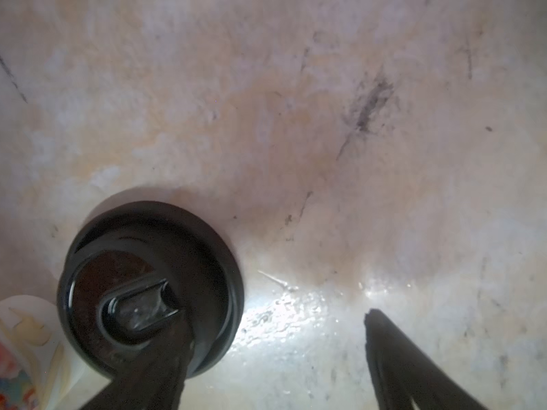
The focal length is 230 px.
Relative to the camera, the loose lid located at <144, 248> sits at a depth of 0.101 m.
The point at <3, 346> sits 0.107 m from the camera.
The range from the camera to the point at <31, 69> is 0.104 m.
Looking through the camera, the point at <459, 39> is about 0.087 m away.
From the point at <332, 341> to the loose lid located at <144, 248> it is 0.101 m.
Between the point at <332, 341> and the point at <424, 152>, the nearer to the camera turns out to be the point at <424, 152>.
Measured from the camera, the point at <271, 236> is 0.111 m away.
